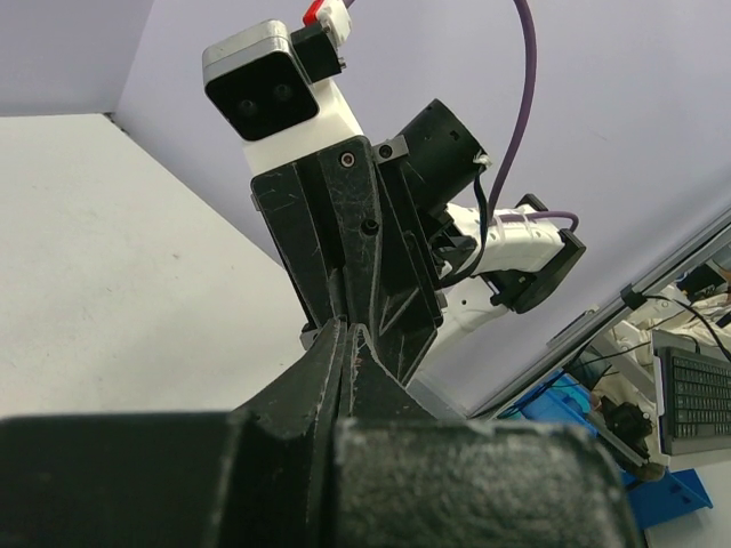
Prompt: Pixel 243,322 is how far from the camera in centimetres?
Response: 75.1 cm.

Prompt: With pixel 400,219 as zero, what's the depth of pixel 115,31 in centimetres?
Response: My estimate is 61.1 cm.

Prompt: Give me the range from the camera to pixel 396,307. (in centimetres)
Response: That's 20.3 cm.

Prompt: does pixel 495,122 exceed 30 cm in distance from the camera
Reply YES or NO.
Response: YES

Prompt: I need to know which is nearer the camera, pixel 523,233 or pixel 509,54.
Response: Pixel 523,233, I think.

